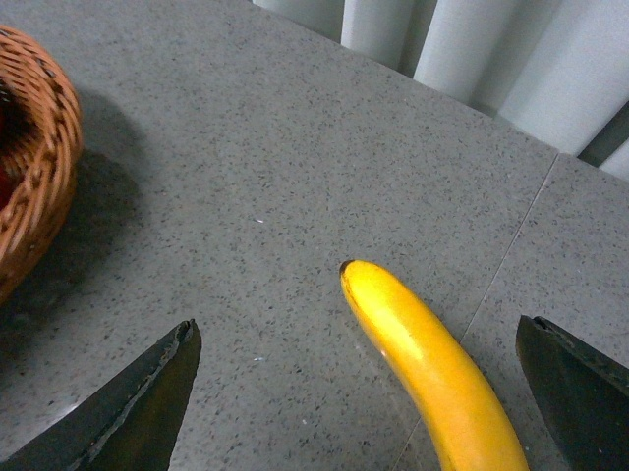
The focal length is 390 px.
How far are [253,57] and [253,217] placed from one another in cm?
17.9

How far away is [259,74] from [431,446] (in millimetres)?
321

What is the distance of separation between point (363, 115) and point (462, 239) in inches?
5.34

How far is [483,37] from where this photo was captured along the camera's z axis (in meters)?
0.315

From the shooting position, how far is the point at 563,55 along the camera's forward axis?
29.1cm

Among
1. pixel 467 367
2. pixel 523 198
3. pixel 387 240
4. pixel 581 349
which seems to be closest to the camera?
pixel 581 349

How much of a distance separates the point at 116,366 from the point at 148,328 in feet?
0.089

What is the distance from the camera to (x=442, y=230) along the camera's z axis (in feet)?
0.910

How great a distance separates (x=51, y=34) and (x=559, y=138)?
48.0 centimetres

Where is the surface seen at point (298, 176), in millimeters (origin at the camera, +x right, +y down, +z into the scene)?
(-13, -49, 298)

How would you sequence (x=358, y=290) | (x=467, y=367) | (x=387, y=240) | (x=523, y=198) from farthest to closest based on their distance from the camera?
(x=523, y=198) → (x=387, y=240) → (x=358, y=290) → (x=467, y=367)

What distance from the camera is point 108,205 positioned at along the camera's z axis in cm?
28.4

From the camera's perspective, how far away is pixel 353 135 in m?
0.320

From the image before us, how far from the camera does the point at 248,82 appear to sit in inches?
13.73

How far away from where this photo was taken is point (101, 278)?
0.256m

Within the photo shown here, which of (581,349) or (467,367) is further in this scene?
(467,367)

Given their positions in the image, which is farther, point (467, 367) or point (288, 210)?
point (288, 210)

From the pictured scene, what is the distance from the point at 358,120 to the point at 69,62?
0.901ft

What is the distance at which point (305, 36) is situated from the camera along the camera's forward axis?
0.382 m

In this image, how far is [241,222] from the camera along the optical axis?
10.93 inches

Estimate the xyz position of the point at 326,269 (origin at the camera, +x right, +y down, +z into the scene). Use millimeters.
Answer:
(8, 19, 261)

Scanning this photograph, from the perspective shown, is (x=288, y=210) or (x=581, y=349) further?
(x=288, y=210)

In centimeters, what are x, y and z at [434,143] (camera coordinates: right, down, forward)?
(9.7, -7.9, 31.7)
